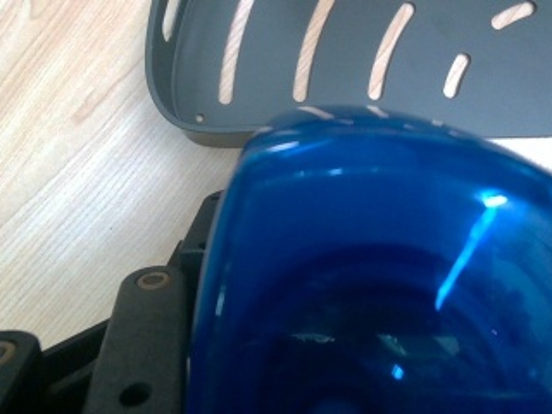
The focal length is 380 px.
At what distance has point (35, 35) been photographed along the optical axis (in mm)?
206

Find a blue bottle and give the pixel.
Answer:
(409, 276)

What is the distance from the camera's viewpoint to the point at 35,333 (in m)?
0.206

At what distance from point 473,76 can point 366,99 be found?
0.194ft

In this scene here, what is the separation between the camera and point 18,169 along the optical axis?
20.6 centimetres

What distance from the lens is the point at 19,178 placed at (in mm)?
206

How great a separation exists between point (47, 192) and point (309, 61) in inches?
6.35

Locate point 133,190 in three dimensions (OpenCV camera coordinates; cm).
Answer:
(-7.8, -0.9, 20.5)

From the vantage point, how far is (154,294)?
71mm

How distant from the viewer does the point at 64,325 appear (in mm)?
205

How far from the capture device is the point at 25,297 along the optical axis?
0.206 metres

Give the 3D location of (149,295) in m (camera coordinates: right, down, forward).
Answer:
(-0.024, 0.017, 0.070)

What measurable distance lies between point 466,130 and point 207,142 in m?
0.139

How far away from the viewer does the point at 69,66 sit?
20.6cm

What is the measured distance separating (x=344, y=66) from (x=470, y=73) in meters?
0.068
